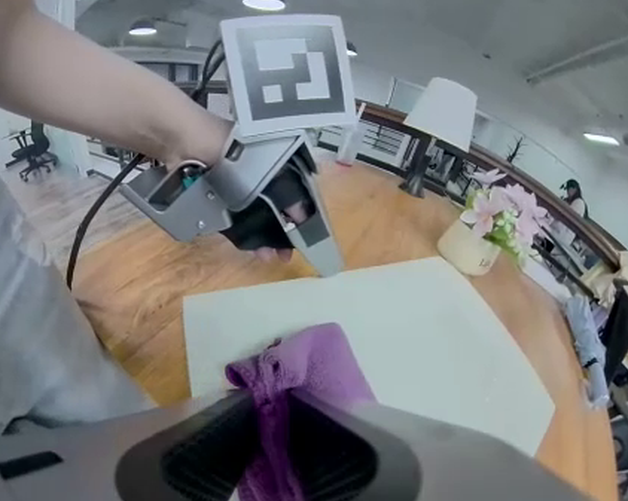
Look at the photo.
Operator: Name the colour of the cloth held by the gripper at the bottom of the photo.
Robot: The cloth is purple.
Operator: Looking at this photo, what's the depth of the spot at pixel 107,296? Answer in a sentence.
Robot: The camera sees the spot at pixel 107,296 at a depth of 18.1 centimetres.
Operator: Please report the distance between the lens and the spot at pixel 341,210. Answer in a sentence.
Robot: From the look of it, the spot at pixel 341,210 is 48.7 centimetres from the camera.
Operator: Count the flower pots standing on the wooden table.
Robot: One
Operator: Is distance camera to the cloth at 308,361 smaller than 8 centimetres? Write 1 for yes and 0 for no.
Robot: 0
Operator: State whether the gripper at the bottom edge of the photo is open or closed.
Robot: Closed, on a cloth
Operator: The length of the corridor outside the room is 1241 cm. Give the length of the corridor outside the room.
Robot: 1241 cm
